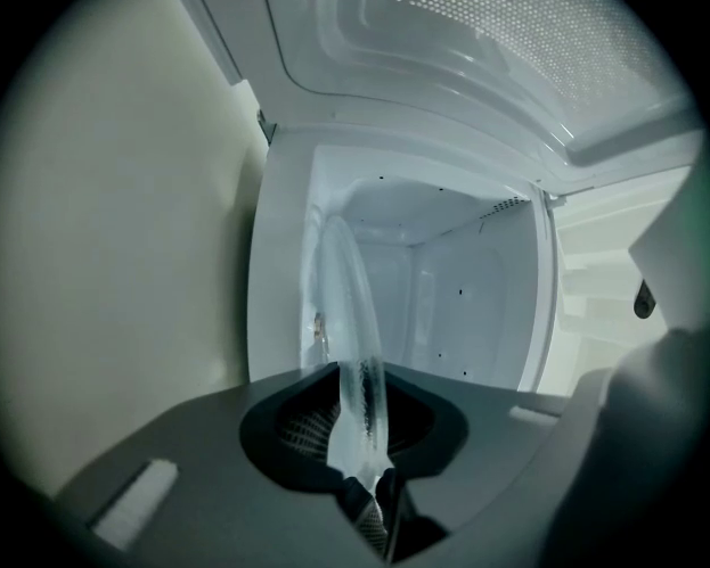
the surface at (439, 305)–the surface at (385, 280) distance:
0.116 meters
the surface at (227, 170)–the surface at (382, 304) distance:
0.320 meters
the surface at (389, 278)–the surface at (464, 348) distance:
0.190 meters
